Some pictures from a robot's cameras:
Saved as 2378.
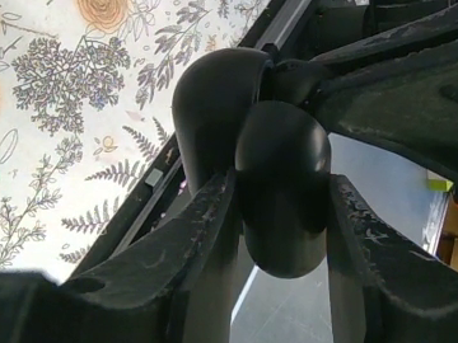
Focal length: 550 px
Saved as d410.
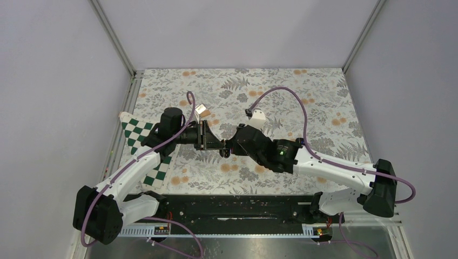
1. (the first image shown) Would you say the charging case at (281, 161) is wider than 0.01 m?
Yes.
